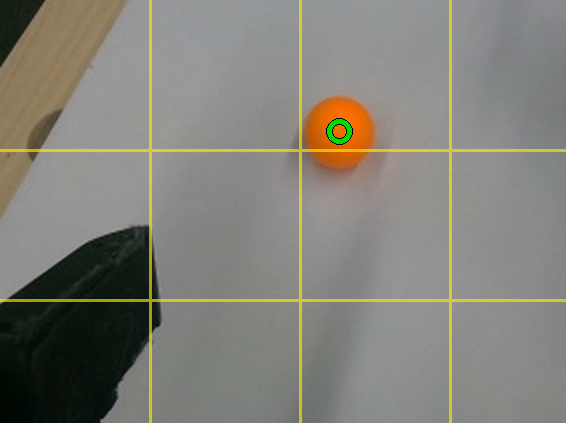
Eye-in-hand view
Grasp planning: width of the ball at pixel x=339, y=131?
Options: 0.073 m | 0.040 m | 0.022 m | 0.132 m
0.040 m
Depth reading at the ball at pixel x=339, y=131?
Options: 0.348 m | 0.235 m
0.235 m
